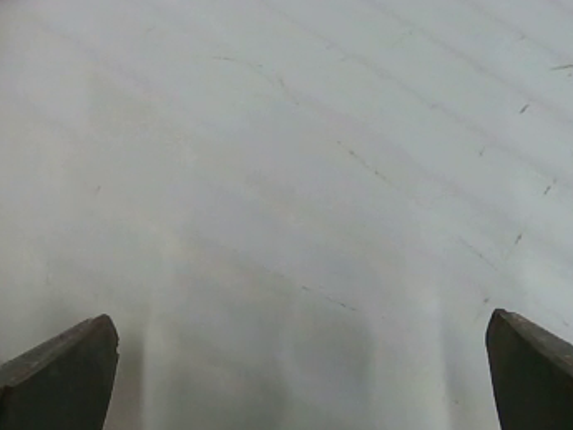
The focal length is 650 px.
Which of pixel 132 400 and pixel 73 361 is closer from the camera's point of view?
pixel 73 361

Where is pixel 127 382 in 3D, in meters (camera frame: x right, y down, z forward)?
(-0.046, 0.049, 0.187)

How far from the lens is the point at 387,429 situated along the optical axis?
0.189m

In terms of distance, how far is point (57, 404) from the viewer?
4.50 inches

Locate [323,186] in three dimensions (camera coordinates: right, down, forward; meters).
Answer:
(0.013, -0.009, 0.223)

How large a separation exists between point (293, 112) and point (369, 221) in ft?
0.162

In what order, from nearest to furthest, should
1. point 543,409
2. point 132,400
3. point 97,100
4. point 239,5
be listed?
point 543,409 → point 132,400 → point 97,100 → point 239,5

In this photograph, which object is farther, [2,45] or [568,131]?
[568,131]

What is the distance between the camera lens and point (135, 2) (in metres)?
0.248

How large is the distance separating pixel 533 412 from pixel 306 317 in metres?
0.093

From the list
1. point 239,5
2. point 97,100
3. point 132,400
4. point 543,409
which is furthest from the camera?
point 239,5

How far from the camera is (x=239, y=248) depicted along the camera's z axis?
0.679 feet

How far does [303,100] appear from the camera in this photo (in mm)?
240

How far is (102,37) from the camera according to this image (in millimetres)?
238

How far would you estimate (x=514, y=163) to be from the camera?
244 mm

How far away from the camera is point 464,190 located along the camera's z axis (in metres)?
0.233

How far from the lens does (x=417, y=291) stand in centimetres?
21.1

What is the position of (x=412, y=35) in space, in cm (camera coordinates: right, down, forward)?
(5.1, -7.3, 26.6)

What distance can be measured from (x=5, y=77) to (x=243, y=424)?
0.139 meters

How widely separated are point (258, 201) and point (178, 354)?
0.186 ft

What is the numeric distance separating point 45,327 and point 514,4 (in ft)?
0.765

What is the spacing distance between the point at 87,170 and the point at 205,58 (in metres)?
0.062

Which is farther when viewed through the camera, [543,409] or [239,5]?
[239,5]
